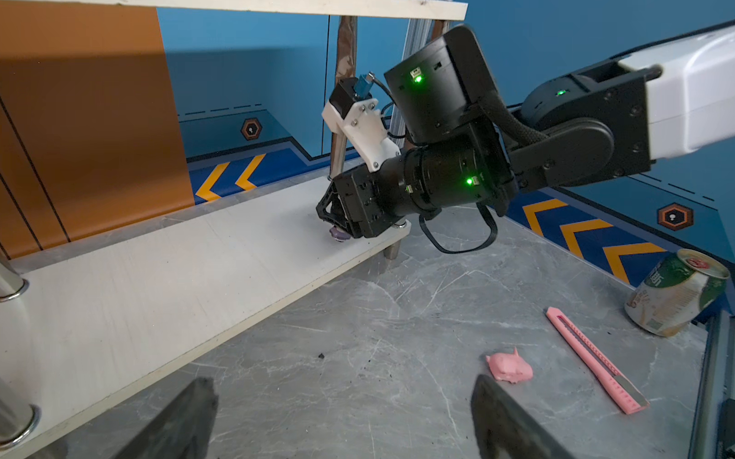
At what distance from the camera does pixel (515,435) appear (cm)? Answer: Maybe 7.6 centimetres.
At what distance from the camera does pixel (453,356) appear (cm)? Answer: Maybe 41.7 centimetres.
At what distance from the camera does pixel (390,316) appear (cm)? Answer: Maybe 44.8 centimetres.
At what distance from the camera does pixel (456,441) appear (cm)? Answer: Maybe 34.0 centimetres.
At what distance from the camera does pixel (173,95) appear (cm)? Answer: Maybe 48.1 centimetres.
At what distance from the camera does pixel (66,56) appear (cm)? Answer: Maybe 37.0 centimetres.
